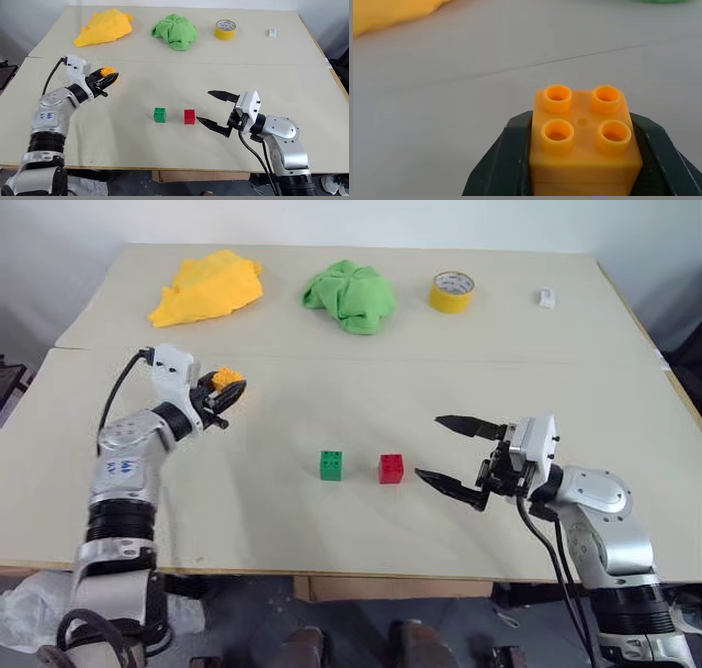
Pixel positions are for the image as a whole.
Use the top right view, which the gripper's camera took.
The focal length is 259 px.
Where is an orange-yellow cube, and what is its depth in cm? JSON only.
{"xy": [584, 149], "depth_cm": 7.3}
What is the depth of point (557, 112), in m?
0.084
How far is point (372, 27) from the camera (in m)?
0.260
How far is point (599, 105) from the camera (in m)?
0.083
